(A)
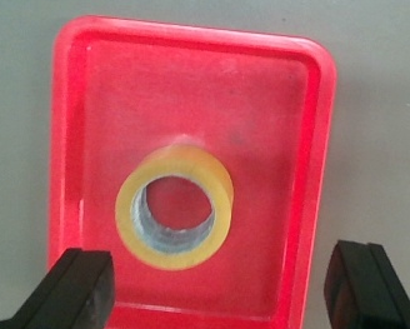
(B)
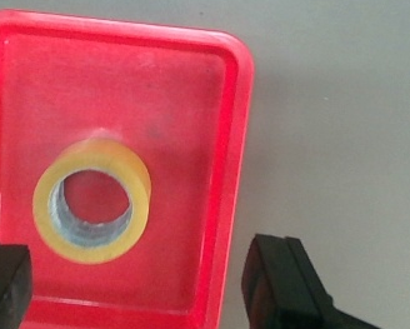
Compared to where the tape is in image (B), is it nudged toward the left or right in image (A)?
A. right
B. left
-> A. right
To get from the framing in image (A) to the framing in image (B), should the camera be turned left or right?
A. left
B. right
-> B. right
